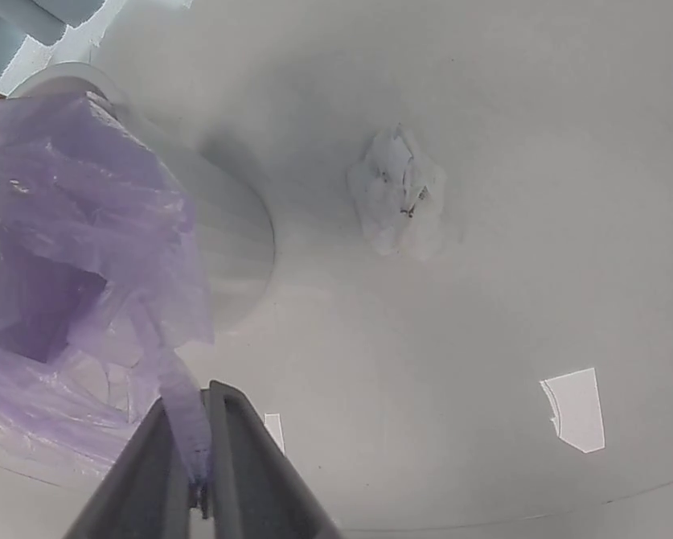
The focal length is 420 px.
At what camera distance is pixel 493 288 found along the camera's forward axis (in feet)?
1.186

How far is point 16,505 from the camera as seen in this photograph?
505 mm

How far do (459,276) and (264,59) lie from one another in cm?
31.6

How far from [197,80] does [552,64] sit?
15.78 inches

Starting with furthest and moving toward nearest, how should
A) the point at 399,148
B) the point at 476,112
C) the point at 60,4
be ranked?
the point at 60,4
the point at 476,112
the point at 399,148

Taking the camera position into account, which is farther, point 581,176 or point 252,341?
point 252,341

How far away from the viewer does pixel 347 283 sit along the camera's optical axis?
0.400 metres

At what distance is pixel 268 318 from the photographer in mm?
419

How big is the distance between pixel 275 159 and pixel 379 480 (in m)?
0.325

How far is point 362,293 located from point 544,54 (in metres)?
0.278

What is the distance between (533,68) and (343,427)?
1.192ft

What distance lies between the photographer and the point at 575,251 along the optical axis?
1.126 feet

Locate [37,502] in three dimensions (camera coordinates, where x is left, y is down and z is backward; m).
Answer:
(0.409, 0.378, -0.490)

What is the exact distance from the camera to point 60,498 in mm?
476

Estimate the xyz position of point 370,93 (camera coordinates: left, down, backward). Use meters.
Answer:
(-0.040, -0.173, -0.403)

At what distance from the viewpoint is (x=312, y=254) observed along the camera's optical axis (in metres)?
0.412

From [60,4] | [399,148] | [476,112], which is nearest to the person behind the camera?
[399,148]

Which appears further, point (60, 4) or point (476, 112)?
point (60, 4)

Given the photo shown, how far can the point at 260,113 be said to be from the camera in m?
0.439

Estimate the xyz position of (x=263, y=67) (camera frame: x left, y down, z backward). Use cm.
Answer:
(7.6, -23.2, -44.1)

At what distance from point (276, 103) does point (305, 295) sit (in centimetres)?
21.0

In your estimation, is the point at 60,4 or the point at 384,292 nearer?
the point at 384,292

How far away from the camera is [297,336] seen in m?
0.408
